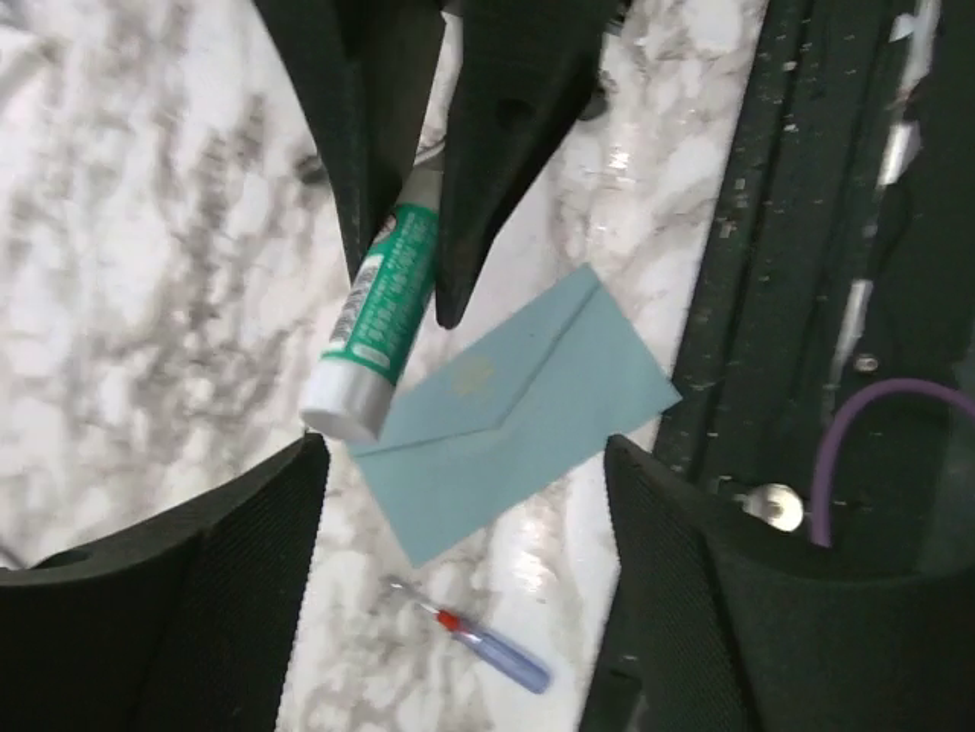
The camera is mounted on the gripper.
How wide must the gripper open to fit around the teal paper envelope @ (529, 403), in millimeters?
roughly 109 mm
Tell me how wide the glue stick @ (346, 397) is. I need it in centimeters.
roughly 1.8 cm
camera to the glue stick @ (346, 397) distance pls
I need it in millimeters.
roughly 129 mm
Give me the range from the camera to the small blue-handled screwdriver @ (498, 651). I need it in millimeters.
roughly 394 mm
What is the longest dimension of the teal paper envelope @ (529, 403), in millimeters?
roughly 220 mm
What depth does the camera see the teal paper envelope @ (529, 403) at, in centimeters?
roughly 40.9 cm
